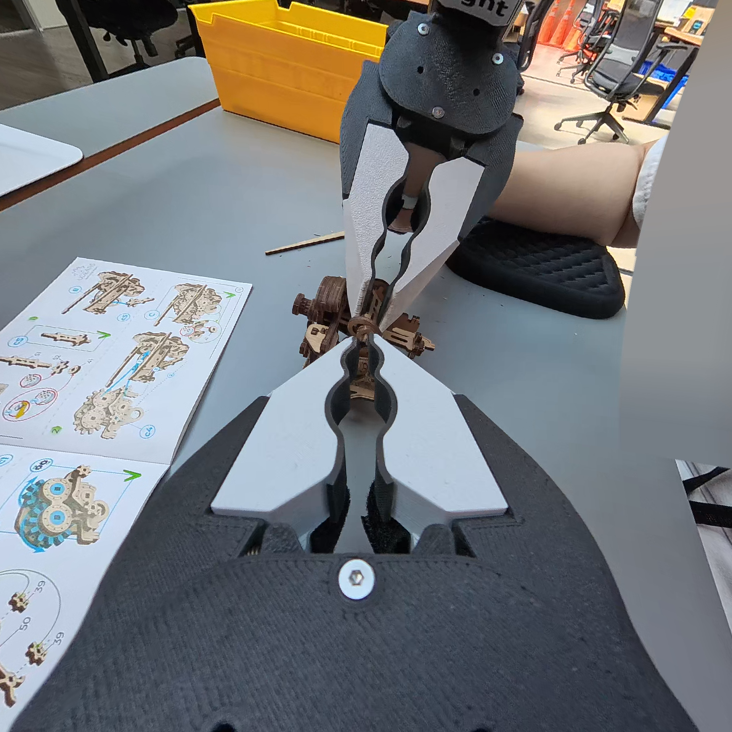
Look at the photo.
Camera-to-small brown wooden model at pixel column 322, row 312 range? Give it in cm. Just the number.
16.1
Along the viewing direction, how far away is the grey table at pixel column 198, row 198? Give it in cm. Just the number.
32.3
When you look at this picture and think about how far things are from the camera, which would you say is nearer, the yellow bin at pixel column 285, row 67 or pixel column 428, row 456?
pixel column 428, row 456
Say the depth of the open instruction booklet at pixel column 118, row 356. Give it in cm. Just the number.
20.3
